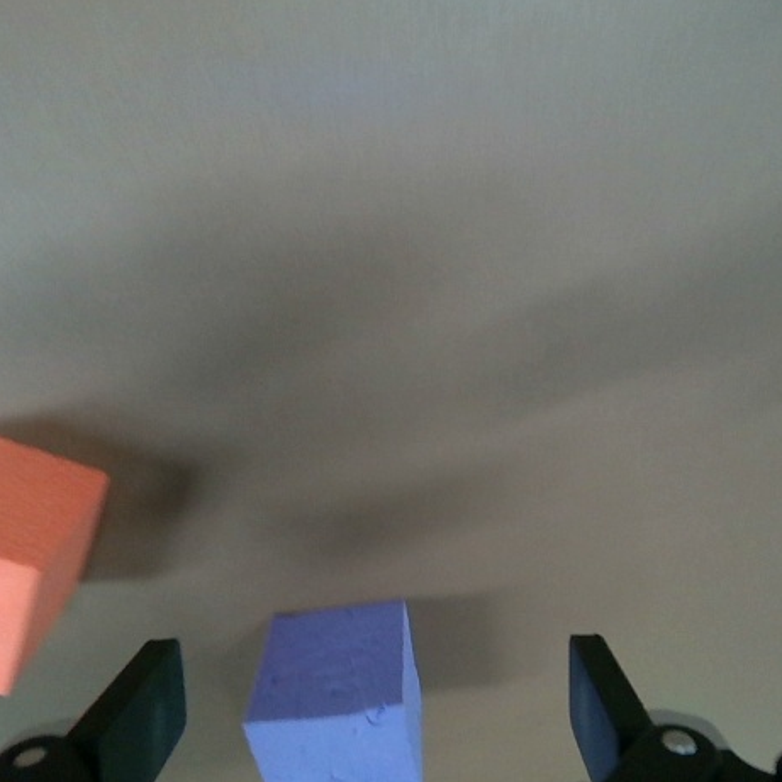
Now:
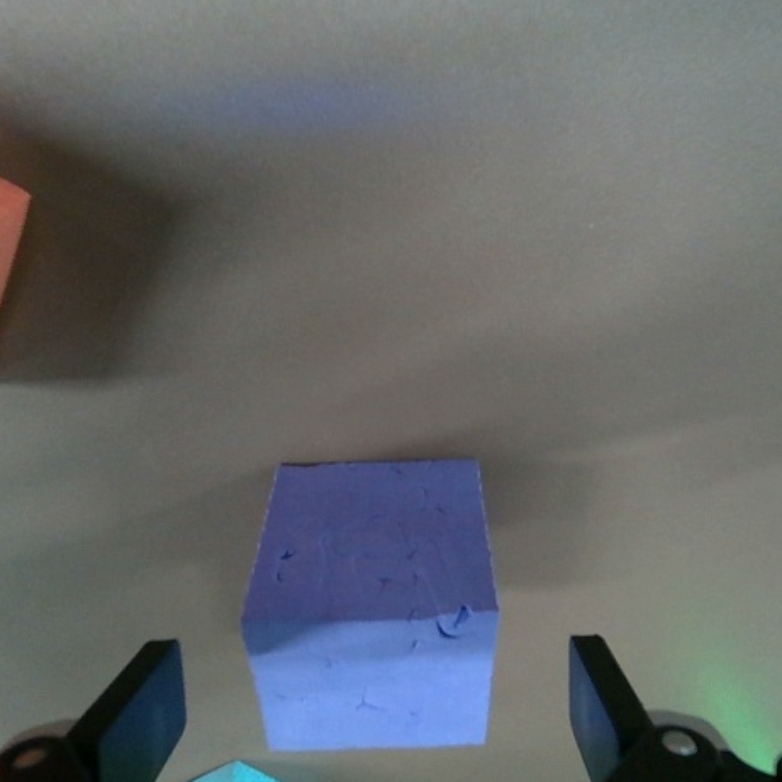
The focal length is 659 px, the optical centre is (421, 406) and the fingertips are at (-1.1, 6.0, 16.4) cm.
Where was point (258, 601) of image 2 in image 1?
[255, 712]
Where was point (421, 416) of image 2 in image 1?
[364, 575]
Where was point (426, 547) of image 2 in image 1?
[362, 665]
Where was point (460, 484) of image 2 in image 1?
[390, 619]
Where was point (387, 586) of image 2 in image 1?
[335, 694]
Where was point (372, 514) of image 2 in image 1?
[329, 645]
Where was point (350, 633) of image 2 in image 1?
[313, 728]
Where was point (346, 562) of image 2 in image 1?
[311, 680]
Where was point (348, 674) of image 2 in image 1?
[318, 757]
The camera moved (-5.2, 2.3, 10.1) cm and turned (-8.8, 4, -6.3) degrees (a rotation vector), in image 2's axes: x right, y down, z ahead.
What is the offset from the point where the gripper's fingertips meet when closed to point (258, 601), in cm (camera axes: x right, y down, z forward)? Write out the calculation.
In image 1: (255, 712)
Lens distortion: small
Corrected for the turn = (255, 712) rotated by (8.8, -4, 6.3) degrees = (189, 580)
Shift in x = 189 - 258 = -69 px
Pixels from centre = 189 - 421 = -232 px
Depth = (focal length * move right - pixels from centre * move ahead) / shift = (659 * (-5.2) - (-232) * 10.1) / (-69) = (-3426.8 - (-2343.2)) / (-69) = -1083.6 / (-69) = 15.7 cm
Right of the camera = (x - centre x) * depth / focal length = (258 - 421) * 15.7 / 659 = -3.9 cm
Down from the camera = (y - centre y) * depth / focal length = (601 - 406) * 15.7 / 659 = 4.6 cm
From the fingertips = (right, down, depth) - fingertips = (-3.9, 4.6, 15.7) - (-1.1, 6.0, 16.4) = (-2.8, -1.4, -0.7) cm
Between the fingers? maybe
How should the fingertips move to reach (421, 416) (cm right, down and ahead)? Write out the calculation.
In image 1: (364, 575)
Lens distortion: small
Corrected for the turn = (364, 575) rotated by (8.8, -4, 6.3) degrees = (307, 462)
Shift in x = 307 - 421 = -114 px
Pixels from centre = 307 - 421 = -114 px
Depth = (focal length * move right - pixels from centre * move ahead) / shift = (659 * (-5.2) - (-114) * 10.1) / (-114) = (-3426.8 - (-1151.4)) / (-114) = -2275.4 / (-114) = 20.0 cm
Right of the camera = (x - centre x) * depth / focal length = (421 - 421) * 20.0 / 659 = 0.0 cm
Down from the camera = (y - centre y) * depth / focal length = (416 - 406) * 20.0 / 659 = 0.3 cm
From the fingertips = (right, down, depth) - fingertips = (0.0, 0.3, 20.0) - (-1.1, 6.0, 16.4) = (1.1, -5.7, 3.6) cm
Between the fingers? no
